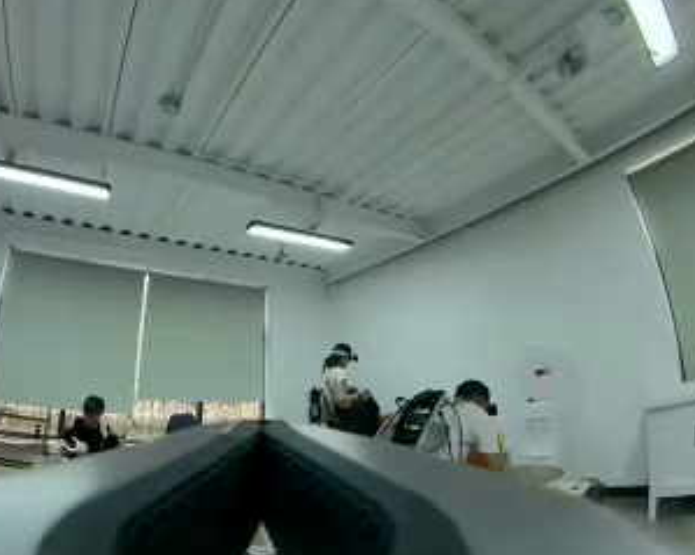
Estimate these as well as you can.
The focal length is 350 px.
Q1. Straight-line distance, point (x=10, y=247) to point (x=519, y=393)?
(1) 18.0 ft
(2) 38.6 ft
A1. (1) 18.0 ft

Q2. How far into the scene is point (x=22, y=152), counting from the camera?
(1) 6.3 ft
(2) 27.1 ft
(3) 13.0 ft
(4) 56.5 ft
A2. (1) 6.3 ft

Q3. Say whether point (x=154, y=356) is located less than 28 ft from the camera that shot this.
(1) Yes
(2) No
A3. (1) Yes

